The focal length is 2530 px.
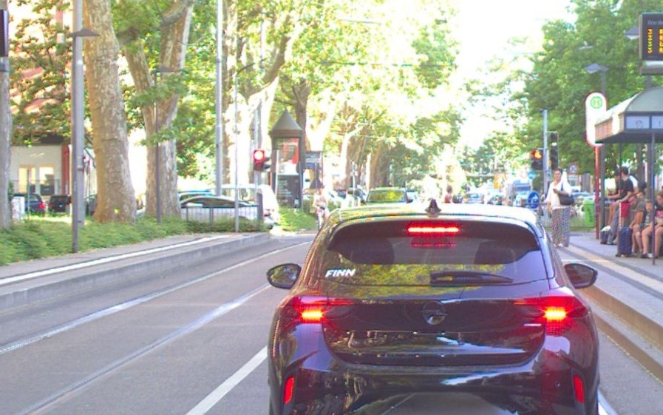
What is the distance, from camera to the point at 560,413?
12032 millimetres

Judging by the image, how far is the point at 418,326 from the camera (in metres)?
12.1

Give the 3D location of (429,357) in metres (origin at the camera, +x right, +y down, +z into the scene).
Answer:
(0.46, 0.71, 12.11)

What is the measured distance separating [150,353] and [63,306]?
7.88 m

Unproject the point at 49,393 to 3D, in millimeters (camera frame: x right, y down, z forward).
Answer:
(-2091, 1376, 18928)

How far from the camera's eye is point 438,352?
39.6 feet

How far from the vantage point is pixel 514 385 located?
12.1m

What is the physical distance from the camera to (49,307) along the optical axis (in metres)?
30.6

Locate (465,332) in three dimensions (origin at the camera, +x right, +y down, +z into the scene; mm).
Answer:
(643, 600, 12196)

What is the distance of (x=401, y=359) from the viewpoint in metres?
12.2

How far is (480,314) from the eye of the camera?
40.0 feet

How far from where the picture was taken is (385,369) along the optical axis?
1220 centimetres

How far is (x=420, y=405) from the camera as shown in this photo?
1203 cm

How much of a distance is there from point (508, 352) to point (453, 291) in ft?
1.29

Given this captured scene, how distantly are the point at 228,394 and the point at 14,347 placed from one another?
6.60m
